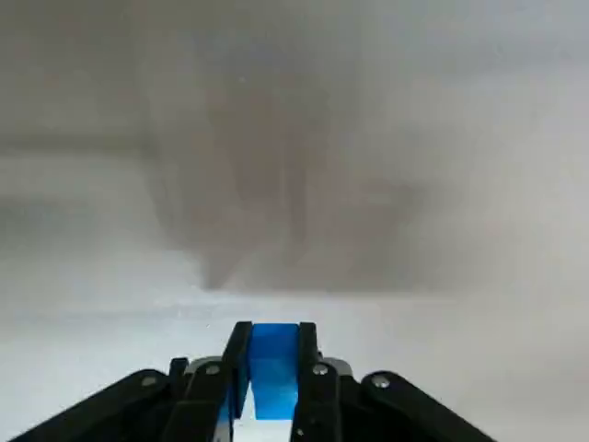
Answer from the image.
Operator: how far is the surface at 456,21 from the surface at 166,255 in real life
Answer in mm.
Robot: 164 millimetres.
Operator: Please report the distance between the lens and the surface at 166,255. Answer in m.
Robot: 0.178 metres.
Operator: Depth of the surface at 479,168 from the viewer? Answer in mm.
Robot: 167 millimetres.
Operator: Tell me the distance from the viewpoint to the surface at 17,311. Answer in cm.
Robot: 18.7 centimetres.
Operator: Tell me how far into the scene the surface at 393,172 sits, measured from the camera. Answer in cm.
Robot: 16.5 centimetres.
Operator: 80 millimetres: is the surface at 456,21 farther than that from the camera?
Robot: Yes.
